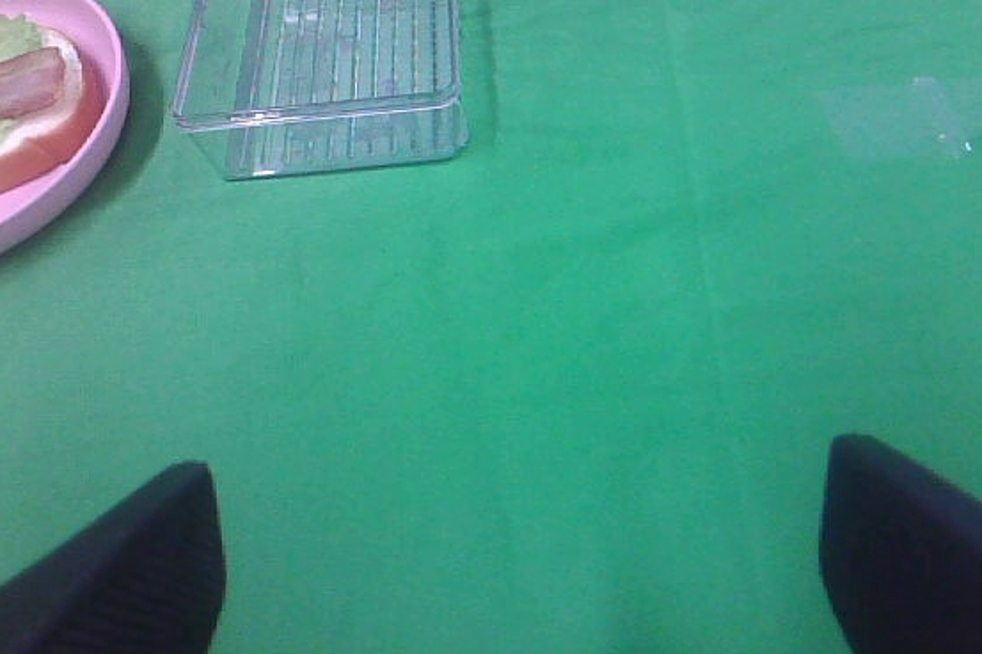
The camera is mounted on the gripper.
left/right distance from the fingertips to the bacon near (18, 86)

Left 0.236 metres

